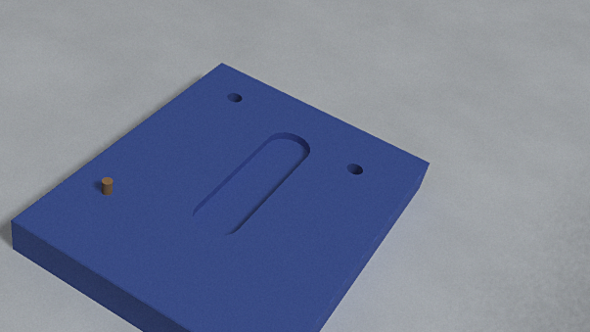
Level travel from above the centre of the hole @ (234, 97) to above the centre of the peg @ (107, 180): 4 inches
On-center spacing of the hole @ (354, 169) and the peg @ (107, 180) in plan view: 5 inches
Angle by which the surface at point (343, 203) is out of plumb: 90°
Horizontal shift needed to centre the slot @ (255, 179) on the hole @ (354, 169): 2 inches
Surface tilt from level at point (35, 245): 90°
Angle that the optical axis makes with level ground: 39°
